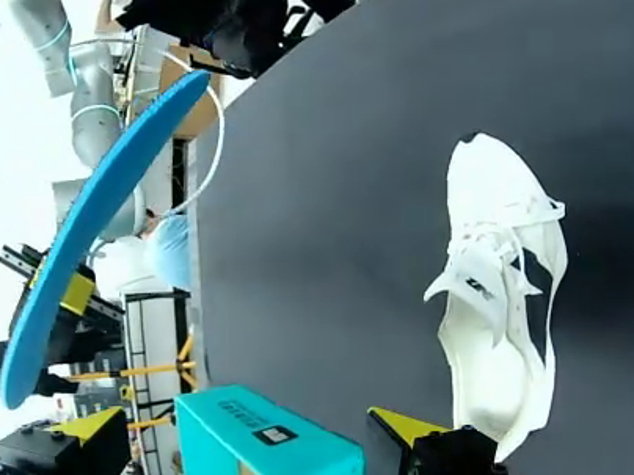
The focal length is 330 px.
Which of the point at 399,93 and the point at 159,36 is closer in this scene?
the point at 399,93

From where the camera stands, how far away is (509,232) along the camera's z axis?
0.746 ft

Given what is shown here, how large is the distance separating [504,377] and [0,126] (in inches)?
145.21

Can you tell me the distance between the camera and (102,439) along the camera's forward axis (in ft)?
0.210

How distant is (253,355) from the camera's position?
649mm

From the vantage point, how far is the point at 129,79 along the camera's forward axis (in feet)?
7.891

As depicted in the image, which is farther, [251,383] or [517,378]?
[251,383]

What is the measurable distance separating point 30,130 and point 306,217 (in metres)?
3.213

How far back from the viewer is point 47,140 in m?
2.255

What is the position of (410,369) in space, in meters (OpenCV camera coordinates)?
(0.120, 0.154, 0.372)

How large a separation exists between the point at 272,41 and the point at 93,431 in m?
1.542

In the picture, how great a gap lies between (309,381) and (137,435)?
8.586ft

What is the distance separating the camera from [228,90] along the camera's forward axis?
262.7 cm

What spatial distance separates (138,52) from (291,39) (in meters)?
1.920

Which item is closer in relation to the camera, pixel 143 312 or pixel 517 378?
pixel 517 378

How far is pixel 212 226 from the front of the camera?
818 mm

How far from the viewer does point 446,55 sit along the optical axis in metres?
0.341

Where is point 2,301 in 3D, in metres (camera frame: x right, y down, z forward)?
(-2.700, 0.454, 1.873)

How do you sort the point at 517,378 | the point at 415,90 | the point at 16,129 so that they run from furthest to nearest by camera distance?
the point at 16,129 > the point at 415,90 > the point at 517,378

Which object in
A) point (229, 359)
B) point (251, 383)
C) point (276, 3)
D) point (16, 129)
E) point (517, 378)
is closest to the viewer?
point (517, 378)

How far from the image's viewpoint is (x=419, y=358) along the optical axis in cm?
36.5

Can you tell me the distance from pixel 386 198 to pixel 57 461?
0.415 metres

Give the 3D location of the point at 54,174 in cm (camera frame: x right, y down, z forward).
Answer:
(-231.7, -68.6, 229.0)
